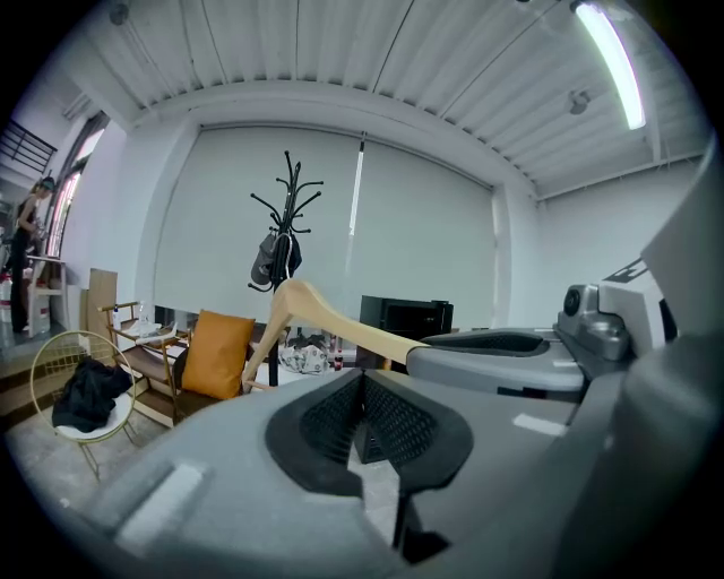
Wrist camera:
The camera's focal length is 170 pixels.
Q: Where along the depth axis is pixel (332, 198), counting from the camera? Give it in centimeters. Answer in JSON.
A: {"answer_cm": 130.4}
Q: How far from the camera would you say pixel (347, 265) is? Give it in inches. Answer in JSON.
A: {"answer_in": 52.6}
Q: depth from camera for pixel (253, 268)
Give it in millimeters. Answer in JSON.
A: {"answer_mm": 838}
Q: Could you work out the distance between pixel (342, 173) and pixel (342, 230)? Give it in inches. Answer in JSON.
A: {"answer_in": 21.1}
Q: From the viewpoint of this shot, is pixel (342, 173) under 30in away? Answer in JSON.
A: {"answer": false}
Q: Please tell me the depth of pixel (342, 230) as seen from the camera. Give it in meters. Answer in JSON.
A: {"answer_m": 1.324}
